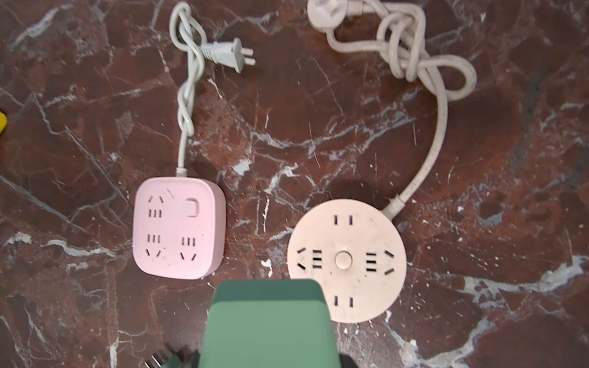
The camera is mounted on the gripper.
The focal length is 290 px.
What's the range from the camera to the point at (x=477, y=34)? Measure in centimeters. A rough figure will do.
Roughly 28 centimeters
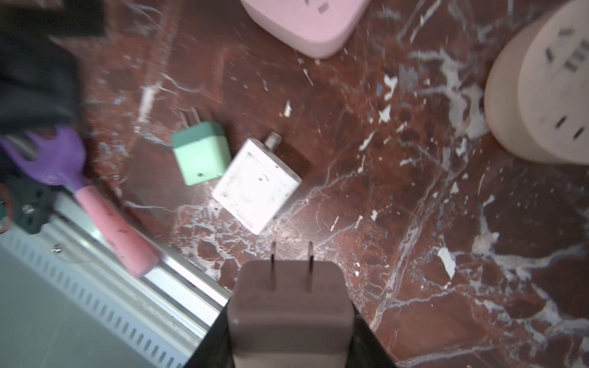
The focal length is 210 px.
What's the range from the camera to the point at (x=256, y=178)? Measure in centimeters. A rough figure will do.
Roughly 17 centimeters
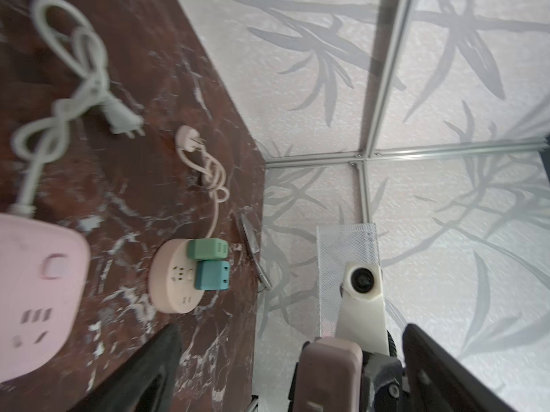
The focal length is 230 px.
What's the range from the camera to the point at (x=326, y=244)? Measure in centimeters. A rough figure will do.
Roughly 70 centimeters
